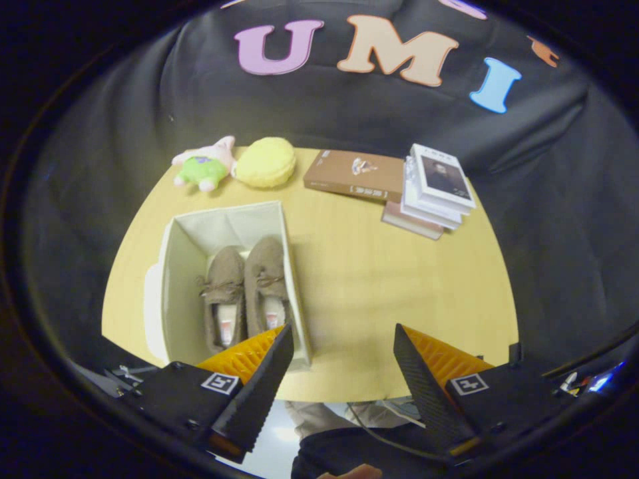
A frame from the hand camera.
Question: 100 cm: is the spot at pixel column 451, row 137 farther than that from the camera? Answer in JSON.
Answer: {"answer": false}

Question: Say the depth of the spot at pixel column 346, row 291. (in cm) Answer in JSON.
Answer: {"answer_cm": 43.2}

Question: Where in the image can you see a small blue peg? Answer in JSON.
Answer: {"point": null}

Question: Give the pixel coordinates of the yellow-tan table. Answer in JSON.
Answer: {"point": [374, 279]}

